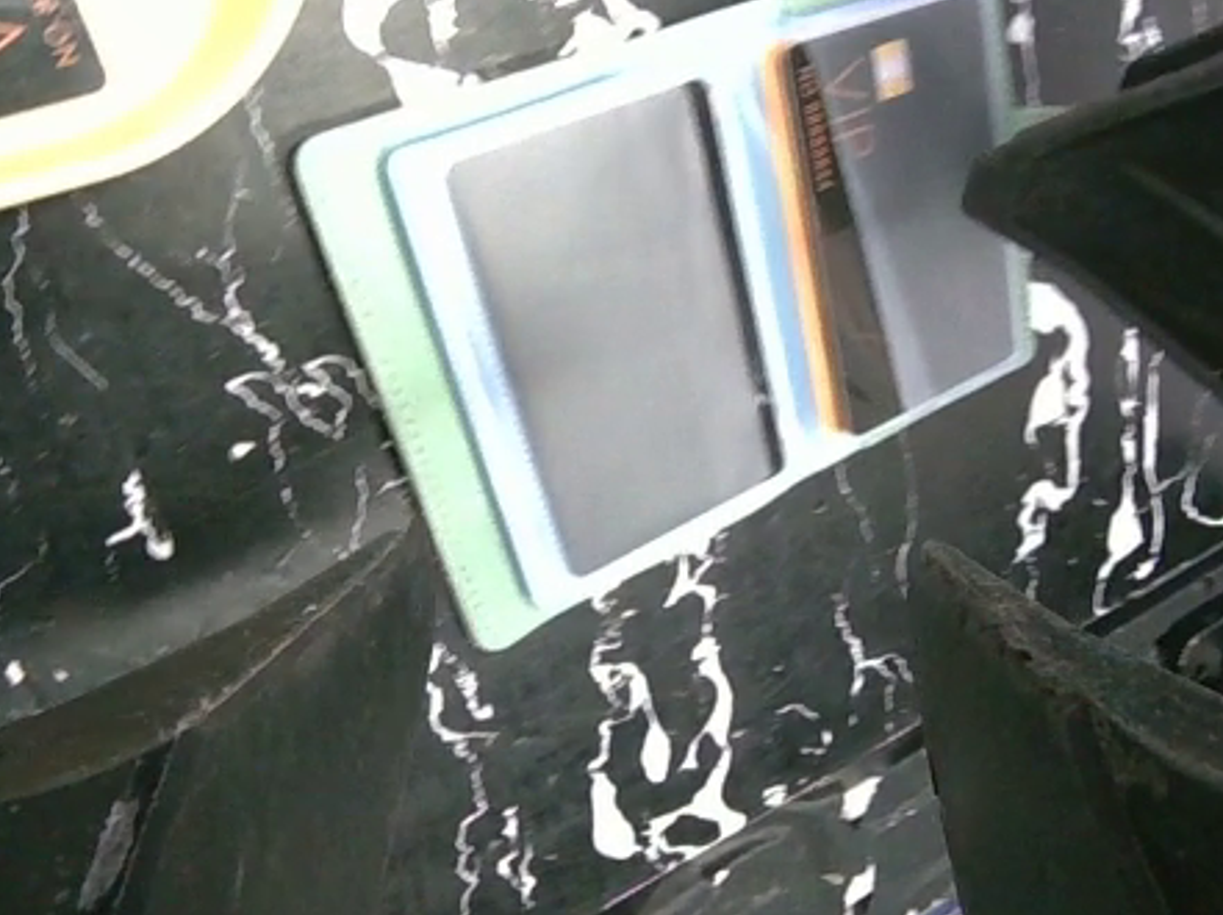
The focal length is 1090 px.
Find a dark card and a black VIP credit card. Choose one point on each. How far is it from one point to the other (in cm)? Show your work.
Dark card: at (592, 220), depth ≈ 19.4 cm
Black VIP credit card: at (886, 126), depth ≈ 22.8 cm
Difference across the image ≈ 6.4 cm
Depth difference = 22.8 − 19.4 = 3.4 cm
Total distance = √(difference across the image² + depth difference²) = √(6.4² + 3.4²) = 7.2 cm
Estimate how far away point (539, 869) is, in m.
0.24
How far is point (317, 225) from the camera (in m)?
0.18
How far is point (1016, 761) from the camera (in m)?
0.10
